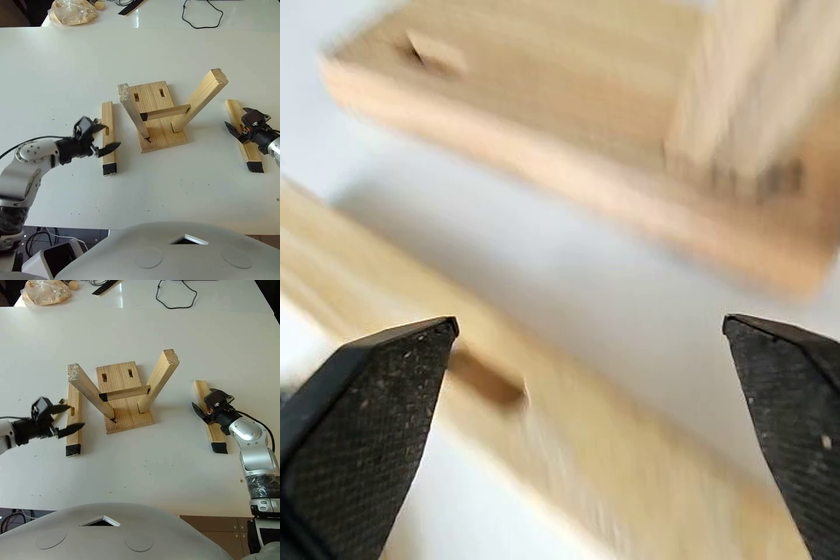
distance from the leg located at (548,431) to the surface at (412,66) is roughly 201 mm
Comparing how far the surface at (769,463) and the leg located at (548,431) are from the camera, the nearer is the surface at (769,463).
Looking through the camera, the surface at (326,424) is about 55 mm away.
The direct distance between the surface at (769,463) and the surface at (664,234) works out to 103 mm.
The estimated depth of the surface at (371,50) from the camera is 209 mm.
